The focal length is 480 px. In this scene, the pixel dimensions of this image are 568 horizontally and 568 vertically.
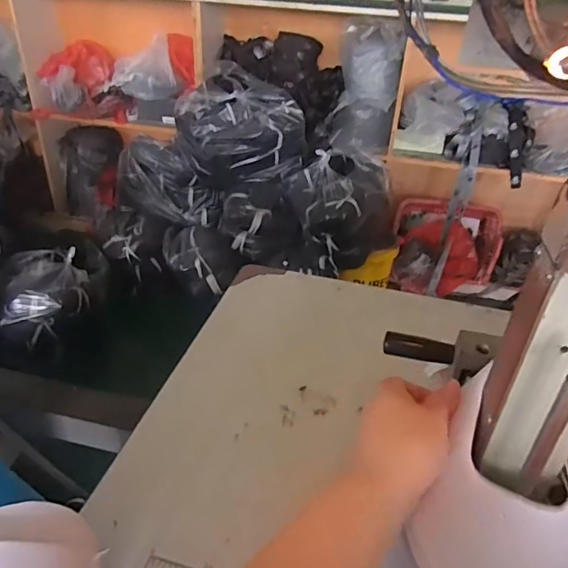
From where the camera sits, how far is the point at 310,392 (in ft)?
1.883

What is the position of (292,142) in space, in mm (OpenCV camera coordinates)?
(29, -492, 1655)

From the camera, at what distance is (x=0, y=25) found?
1754mm

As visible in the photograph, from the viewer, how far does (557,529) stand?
11.62 inches

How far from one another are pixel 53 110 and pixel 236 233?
3.042 ft

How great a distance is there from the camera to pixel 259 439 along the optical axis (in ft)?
1.699

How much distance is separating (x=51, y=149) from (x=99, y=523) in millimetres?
1952

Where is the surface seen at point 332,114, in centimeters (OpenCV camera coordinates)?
(19.0, -66.9, 188.8)

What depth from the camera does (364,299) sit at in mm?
751

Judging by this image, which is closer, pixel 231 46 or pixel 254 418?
pixel 254 418

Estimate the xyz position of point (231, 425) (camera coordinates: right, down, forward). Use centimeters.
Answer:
(-5.8, 15.4, 52.0)

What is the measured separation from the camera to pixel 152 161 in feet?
5.572

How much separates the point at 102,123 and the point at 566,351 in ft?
6.810

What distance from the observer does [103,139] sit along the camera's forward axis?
2.036m

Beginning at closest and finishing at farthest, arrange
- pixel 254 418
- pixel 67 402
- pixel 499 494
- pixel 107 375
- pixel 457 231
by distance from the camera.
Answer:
pixel 499 494, pixel 254 418, pixel 67 402, pixel 107 375, pixel 457 231

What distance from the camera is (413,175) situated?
1.893 m

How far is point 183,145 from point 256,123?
0.282 meters

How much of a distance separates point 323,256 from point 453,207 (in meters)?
0.626

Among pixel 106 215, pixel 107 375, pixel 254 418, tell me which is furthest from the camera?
pixel 106 215

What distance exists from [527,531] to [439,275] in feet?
5.858

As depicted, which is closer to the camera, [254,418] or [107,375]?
[254,418]

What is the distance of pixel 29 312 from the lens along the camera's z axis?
143.5 cm

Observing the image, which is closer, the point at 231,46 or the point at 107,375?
the point at 107,375
